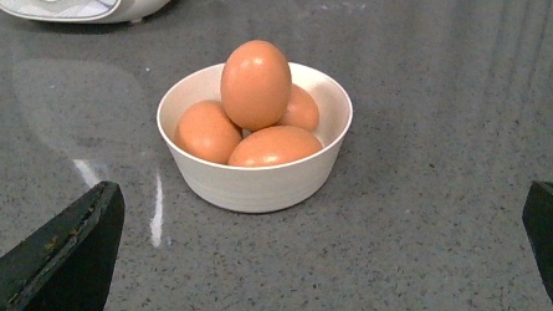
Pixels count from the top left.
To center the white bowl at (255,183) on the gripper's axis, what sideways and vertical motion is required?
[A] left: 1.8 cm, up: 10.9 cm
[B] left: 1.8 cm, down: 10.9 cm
[B]
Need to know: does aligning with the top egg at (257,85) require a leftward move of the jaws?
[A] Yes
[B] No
[A]
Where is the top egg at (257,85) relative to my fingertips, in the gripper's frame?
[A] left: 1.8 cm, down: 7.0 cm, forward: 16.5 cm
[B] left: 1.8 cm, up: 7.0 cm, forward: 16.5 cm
[A]
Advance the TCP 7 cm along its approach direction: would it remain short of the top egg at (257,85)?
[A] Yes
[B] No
[A]
